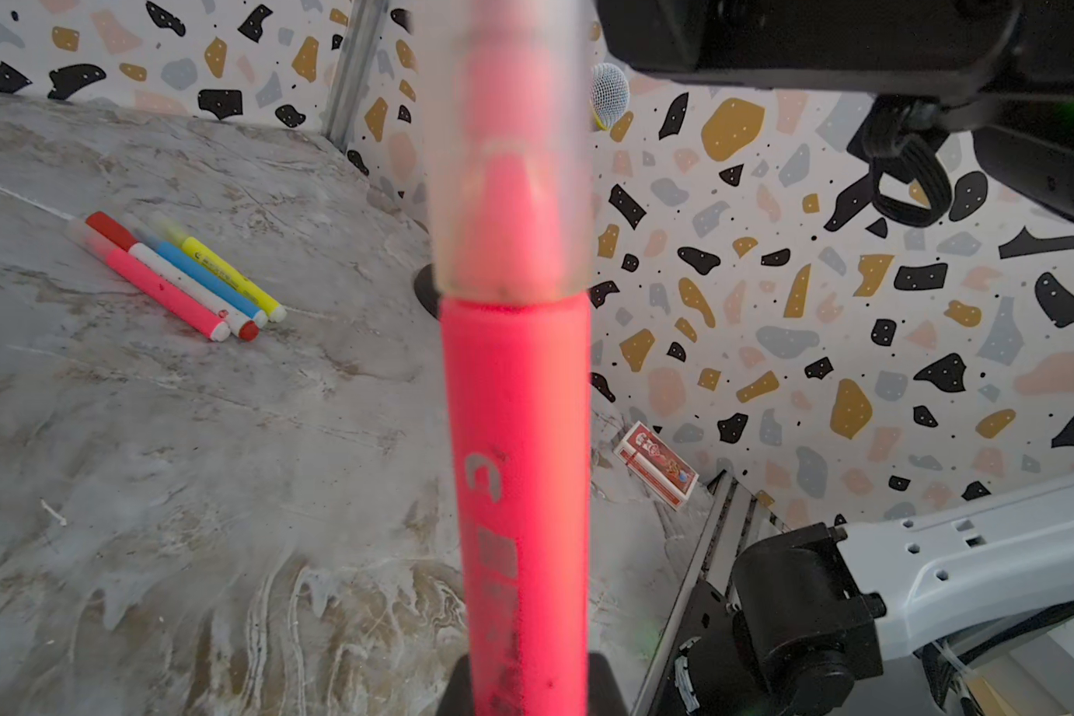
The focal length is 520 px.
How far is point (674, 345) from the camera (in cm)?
67.0
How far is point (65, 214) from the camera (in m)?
0.404
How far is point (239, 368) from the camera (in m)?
0.390
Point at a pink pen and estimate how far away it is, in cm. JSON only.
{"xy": [189, 311], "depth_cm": 38.7}
